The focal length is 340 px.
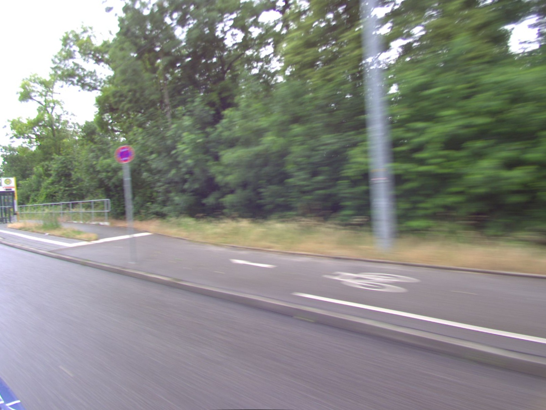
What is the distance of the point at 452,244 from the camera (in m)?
6.81

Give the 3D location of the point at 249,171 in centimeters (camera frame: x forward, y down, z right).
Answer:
(1269, -123, -89)

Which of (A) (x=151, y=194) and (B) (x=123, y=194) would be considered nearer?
(A) (x=151, y=194)

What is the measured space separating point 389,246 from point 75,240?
1211cm

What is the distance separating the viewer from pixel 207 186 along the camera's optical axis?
1564cm

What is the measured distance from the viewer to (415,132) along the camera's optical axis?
8541mm

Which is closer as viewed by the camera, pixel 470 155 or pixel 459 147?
pixel 470 155

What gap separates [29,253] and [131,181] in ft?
24.3

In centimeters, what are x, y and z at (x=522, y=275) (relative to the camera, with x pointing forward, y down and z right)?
(555, 107, 390)

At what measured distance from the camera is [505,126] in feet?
24.9

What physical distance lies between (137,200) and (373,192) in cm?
1392

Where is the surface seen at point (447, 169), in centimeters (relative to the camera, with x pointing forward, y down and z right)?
(816, -80, 405)

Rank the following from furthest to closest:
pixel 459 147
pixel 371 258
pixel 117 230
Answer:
pixel 117 230 → pixel 459 147 → pixel 371 258

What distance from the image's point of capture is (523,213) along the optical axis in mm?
7989

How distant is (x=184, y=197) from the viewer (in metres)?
14.8

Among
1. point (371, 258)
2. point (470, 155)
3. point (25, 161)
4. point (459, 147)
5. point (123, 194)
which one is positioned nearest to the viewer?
point (371, 258)

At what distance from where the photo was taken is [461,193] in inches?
315

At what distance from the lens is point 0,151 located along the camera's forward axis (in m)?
45.6

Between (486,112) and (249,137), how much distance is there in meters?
8.35

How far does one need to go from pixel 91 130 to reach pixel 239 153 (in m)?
29.1

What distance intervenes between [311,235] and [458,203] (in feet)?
11.5

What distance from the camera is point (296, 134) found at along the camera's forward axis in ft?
37.0

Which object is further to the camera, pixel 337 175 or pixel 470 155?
pixel 337 175
